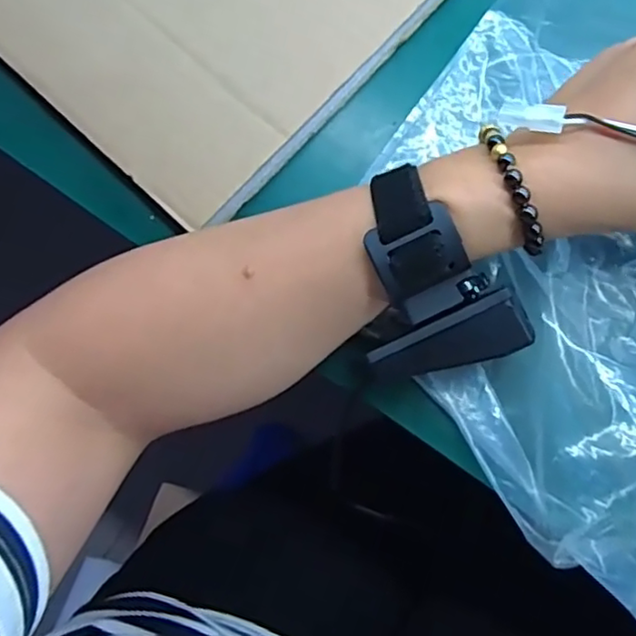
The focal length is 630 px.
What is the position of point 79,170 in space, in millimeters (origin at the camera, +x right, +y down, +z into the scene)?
(-121, -79, 329)

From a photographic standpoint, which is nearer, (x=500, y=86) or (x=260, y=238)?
(x=260, y=238)

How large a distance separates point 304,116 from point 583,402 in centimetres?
19.5

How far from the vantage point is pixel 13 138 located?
0.339 meters

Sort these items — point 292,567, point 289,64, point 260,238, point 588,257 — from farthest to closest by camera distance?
point 292,567
point 289,64
point 588,257
point 260,238

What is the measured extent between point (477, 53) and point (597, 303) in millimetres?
143

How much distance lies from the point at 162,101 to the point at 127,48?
3.9 centimetres

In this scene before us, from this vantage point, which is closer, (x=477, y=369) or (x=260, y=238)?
(x=260, y=238)

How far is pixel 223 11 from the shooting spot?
32.9 centimetres

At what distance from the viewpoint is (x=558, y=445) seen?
28.9cm

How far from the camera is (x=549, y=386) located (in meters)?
0.294

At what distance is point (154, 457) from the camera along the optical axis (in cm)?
68.4

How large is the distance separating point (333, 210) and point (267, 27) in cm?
13.8

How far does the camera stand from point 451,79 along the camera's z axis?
31.0cm

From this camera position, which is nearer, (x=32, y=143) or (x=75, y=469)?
(x=75, y=469)

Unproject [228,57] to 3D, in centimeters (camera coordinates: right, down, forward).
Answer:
(-4.8, -14.1, 32.4)

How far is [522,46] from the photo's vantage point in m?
0.302

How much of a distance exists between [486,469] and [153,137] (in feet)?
0.748

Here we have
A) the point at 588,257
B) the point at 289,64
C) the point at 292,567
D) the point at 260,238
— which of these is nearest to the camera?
the point at 260,238

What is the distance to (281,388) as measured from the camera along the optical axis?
0.300 metres

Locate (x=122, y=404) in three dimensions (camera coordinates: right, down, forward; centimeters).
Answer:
(-7.5, 3.0, 26.5)

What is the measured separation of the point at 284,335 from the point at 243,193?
8.9cm

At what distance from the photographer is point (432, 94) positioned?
31.3 centimetres
